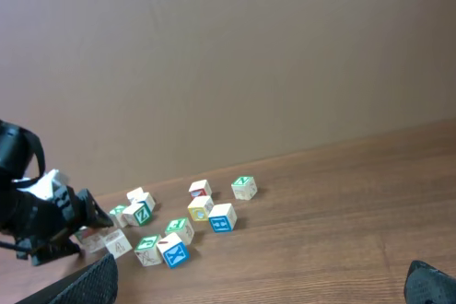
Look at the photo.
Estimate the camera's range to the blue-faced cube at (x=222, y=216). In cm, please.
The blue-faced cube at (x=222, y=216) sits about 43.7 centimeters away.

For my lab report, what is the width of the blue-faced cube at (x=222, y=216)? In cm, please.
About 3.9 centimeters across.

